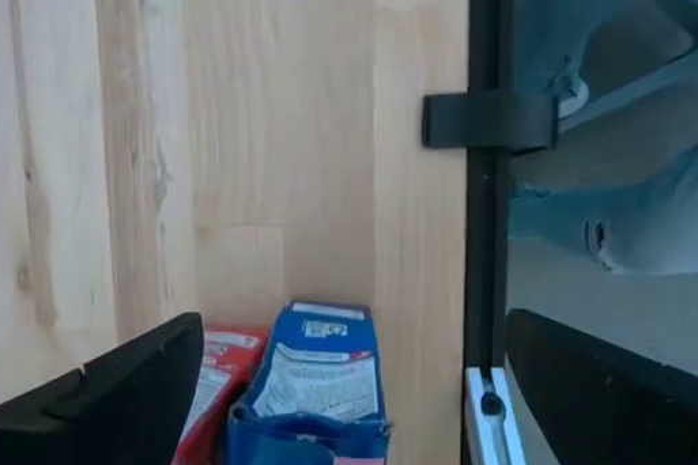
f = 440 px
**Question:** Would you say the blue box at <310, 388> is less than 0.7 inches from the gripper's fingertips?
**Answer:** No.

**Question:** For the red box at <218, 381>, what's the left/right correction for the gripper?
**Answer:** 1.8 inches left.

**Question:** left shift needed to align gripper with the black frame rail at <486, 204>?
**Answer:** No.

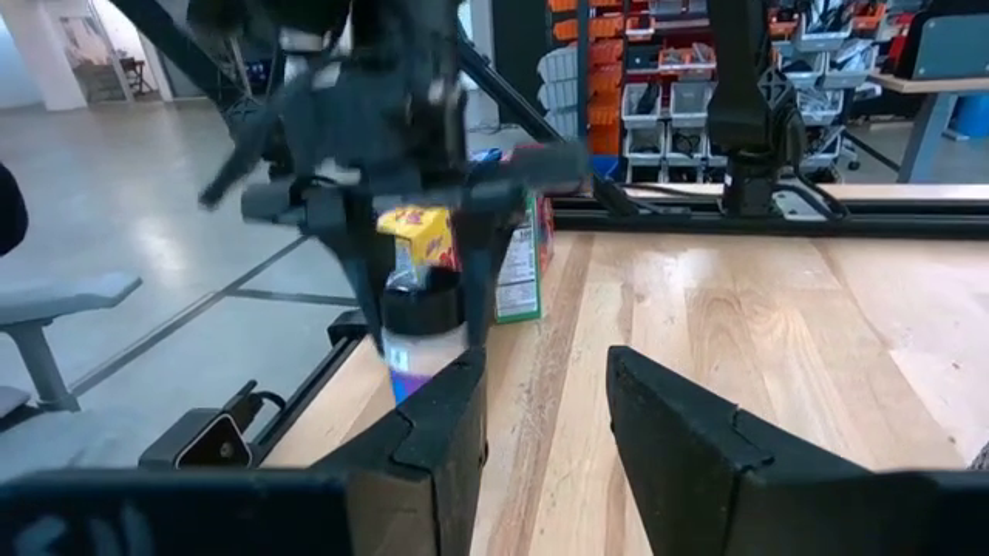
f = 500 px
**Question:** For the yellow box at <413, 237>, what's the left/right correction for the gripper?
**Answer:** 2.6 inches left.

